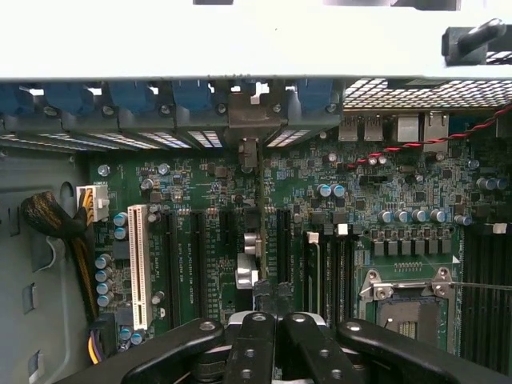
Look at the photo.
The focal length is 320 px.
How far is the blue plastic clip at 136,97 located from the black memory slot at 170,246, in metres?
Approx. 0.14 metres
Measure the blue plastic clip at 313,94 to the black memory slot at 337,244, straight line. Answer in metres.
Approx. 0.15 metres
